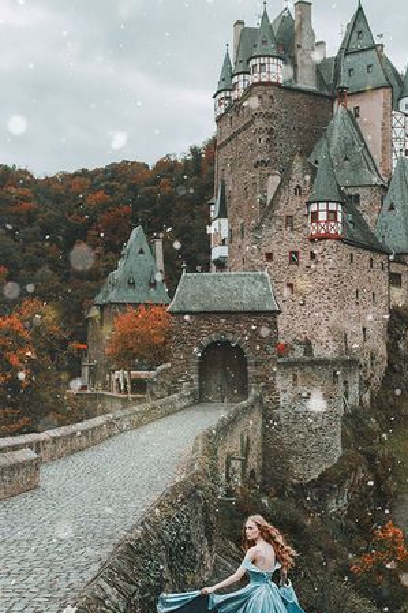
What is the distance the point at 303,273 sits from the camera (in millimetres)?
36384

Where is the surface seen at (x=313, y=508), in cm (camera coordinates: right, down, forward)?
(384, 709, 2814)

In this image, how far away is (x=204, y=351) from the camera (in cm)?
2883

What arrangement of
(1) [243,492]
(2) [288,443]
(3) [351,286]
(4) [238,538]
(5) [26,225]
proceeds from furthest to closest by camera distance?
1. (5) [26,225]
2. (3) [351,286]
3. (2) [288,443]
4. (1) [243,492]
5. (4) [238,538]

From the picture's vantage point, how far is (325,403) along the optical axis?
1138 inches

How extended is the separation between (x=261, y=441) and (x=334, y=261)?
1055 cm

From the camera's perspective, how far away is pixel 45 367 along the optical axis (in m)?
37.0

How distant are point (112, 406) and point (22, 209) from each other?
127 feet

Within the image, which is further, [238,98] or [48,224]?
[48,224]

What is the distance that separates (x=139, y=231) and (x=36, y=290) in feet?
37.7

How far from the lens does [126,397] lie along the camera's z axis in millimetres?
32674

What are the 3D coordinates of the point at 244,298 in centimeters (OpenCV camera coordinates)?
(143, -28, 2860)

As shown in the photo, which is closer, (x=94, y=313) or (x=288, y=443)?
(x=288, y=443)

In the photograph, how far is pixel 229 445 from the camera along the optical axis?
21.7 metres

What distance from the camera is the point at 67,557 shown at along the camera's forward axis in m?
7.76

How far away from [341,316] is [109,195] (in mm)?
41012

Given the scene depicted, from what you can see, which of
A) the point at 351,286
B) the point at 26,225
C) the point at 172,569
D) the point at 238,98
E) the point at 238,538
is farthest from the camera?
the point at 26,225

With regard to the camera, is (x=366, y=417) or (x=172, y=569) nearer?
(x=172, y=569)

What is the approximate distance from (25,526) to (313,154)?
117ft

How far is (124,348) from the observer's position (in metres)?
39.1

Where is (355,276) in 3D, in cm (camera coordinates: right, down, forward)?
(690, -136, 3716)

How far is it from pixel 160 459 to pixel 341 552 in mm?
12469

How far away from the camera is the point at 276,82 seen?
151ft
